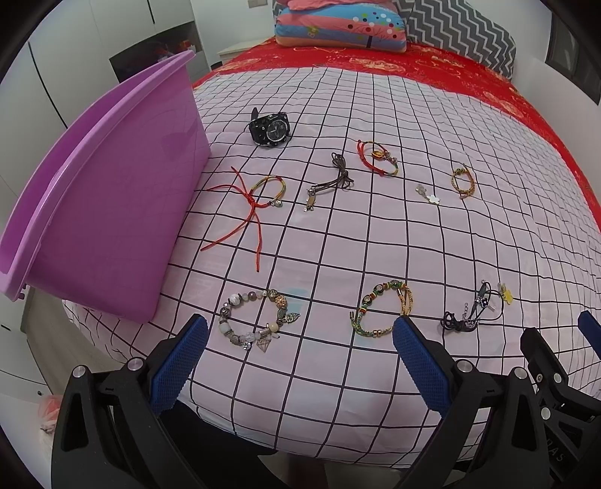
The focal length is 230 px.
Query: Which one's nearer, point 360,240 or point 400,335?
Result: Point 400,335 is closer to the camera.
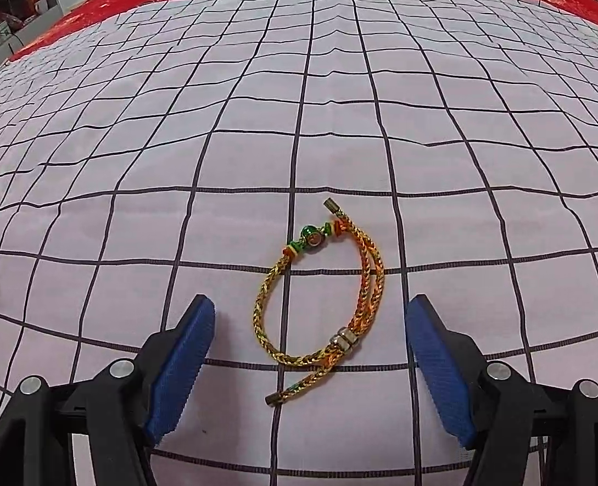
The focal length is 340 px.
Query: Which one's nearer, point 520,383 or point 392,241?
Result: Point 520,383 is closer to the camera.
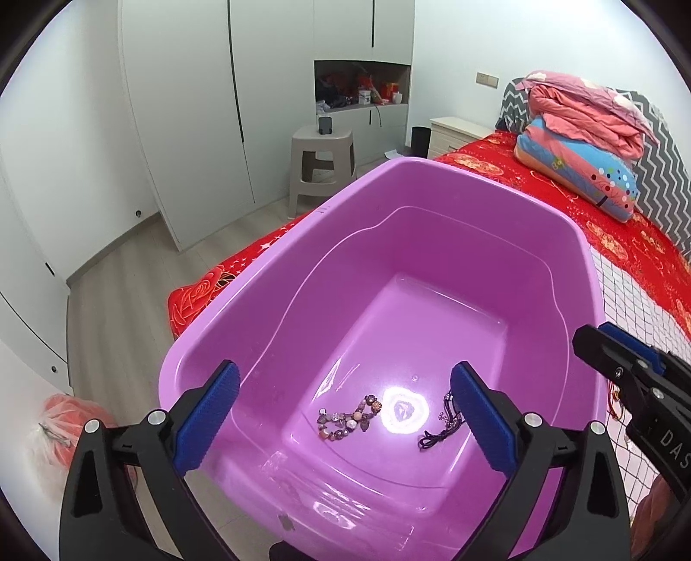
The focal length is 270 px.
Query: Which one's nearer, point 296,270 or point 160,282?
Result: Point 296,270 is closer to the camera.
